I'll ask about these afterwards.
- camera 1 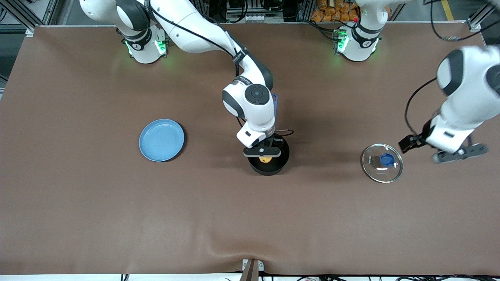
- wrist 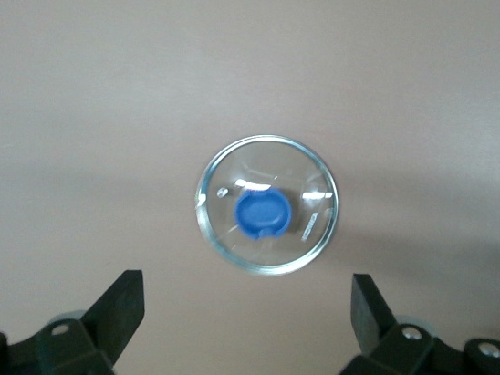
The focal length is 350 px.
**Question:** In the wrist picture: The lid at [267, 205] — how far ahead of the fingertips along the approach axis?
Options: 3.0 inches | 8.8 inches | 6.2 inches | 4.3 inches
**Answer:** 8.8 inches

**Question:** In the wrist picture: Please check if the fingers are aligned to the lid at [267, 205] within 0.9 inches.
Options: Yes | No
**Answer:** Yes

